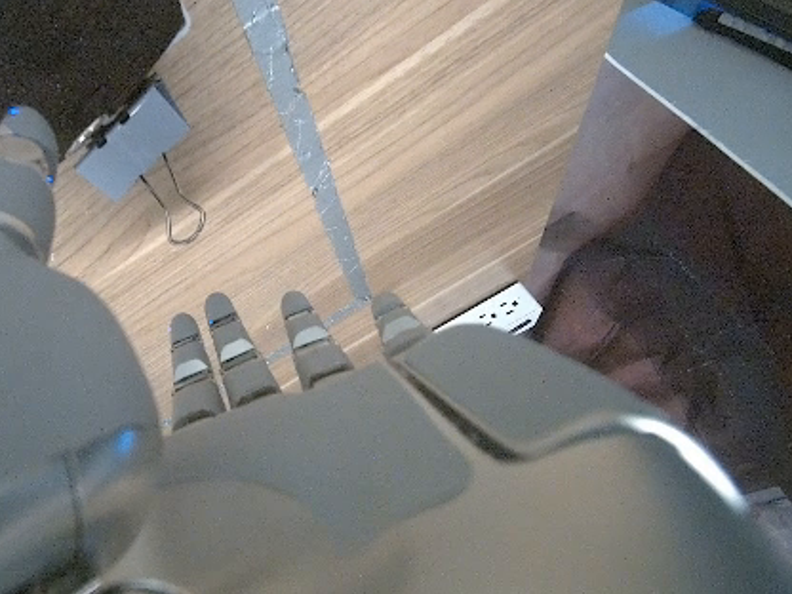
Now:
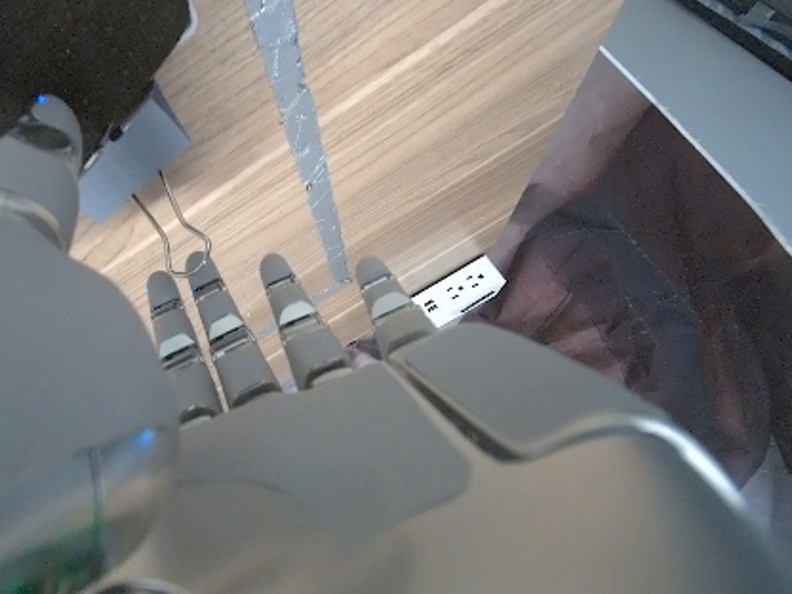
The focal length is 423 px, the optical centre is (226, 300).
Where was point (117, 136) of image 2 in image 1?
[124, 119]
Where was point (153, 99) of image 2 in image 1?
[155, 89]
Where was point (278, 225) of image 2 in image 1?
[289, 230]
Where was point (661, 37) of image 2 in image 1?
[716, 74]
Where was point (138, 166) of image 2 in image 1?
[145, 149]
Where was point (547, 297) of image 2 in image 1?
[592, 328]
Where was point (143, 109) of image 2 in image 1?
[146, 97]
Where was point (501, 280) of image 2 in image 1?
[537, 308]
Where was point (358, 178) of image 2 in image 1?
[365, 185]
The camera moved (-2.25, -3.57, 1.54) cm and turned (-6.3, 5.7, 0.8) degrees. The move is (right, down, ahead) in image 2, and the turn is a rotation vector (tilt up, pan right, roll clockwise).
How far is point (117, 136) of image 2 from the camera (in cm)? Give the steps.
In image 1: (124, 119)
Lens distortion: small, but non-square pixels can throw off triangulation
Depth ≈ 15.4 cm
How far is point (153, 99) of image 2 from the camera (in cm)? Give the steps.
In image 1: (155, 89)
Lens distortion: small, but non-square pixels can throw off triangulation
Depth ≈ 15.0 cm
